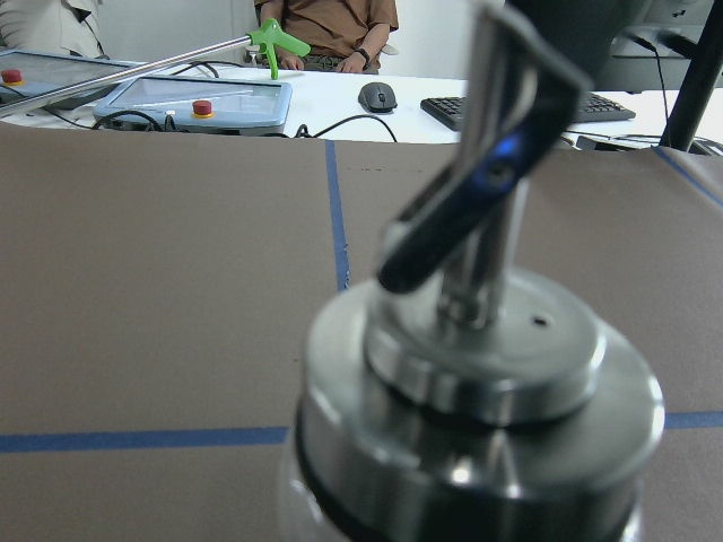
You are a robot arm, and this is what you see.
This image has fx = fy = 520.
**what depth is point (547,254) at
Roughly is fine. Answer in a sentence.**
That's 0.43m.

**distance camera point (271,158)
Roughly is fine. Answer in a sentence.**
The depth is 0.54m.

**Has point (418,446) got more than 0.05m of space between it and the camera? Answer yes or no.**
yes

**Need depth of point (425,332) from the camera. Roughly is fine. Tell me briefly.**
0.13m or so.

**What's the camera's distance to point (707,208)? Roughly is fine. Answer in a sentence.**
It's 0.53m away.

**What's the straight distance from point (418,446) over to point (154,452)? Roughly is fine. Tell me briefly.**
Close to 0.18m.

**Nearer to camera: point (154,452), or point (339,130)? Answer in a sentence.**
That's point (154,452).

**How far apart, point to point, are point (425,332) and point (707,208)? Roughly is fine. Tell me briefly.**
Estimated: 0.53m.

